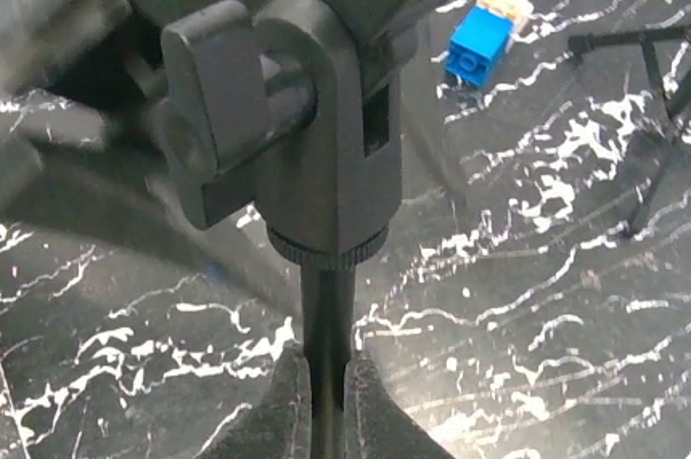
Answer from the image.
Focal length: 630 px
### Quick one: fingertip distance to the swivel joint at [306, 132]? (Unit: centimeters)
6.5 centimeters

